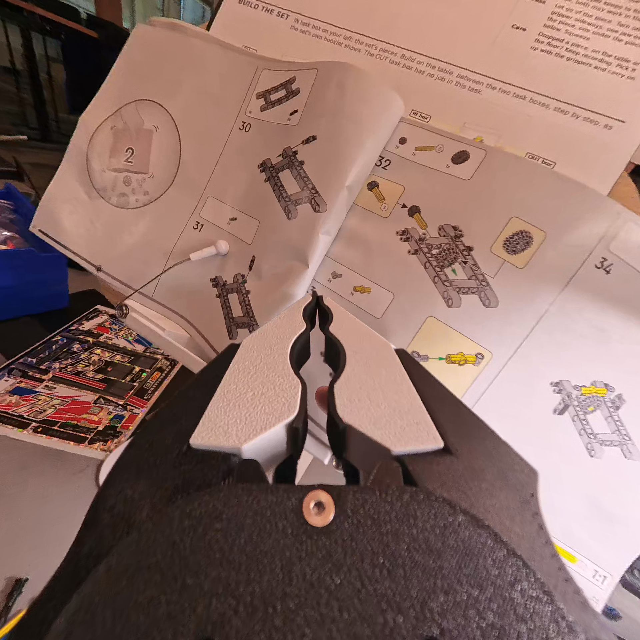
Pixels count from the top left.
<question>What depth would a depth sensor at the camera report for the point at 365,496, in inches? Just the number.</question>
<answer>2.0</answer>
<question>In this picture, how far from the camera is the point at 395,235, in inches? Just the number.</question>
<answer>6.3</answer>
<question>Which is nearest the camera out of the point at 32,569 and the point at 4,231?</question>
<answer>point at 32,569</answer>
